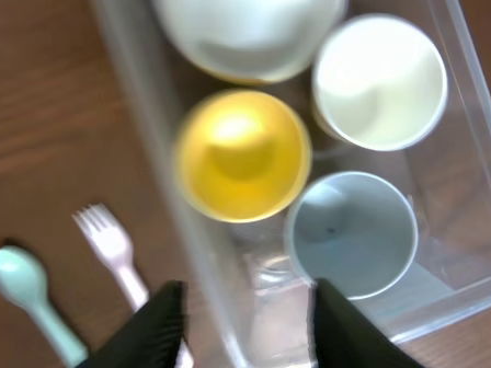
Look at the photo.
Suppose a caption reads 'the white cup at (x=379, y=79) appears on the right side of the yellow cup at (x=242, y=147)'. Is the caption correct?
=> yes
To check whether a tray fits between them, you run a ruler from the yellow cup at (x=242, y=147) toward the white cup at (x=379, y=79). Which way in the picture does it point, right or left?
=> right
